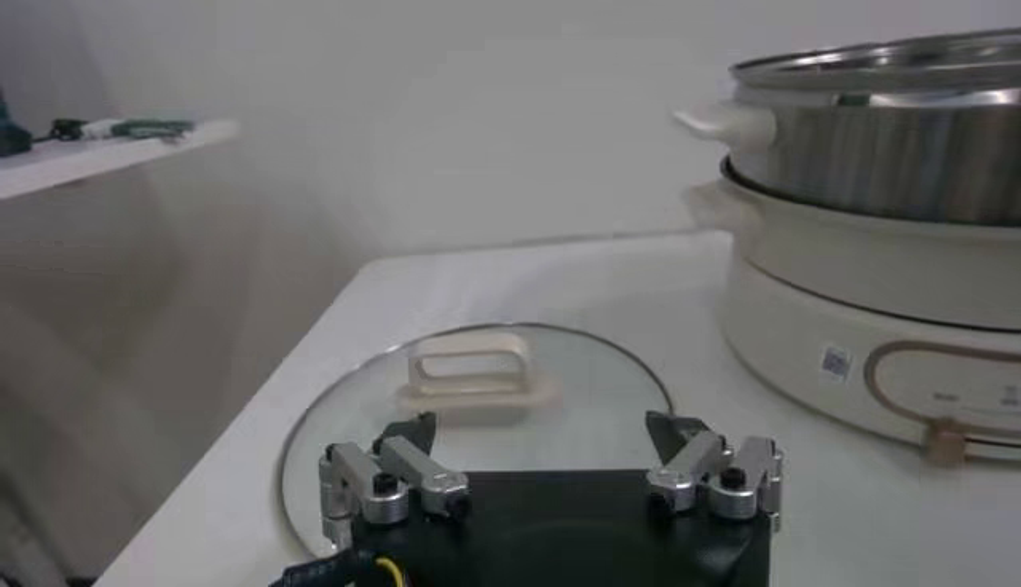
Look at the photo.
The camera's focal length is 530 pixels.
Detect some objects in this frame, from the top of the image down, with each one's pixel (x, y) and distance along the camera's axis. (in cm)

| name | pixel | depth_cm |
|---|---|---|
| glass pot lid | [980, 59] | 42.2 |
| stainless steel steamer pot | [929, 128] | 24.7 |
| white electric cooker | [906, 330] | 28.8 |
| glass pot lid | [567, 399] | 40.8 |

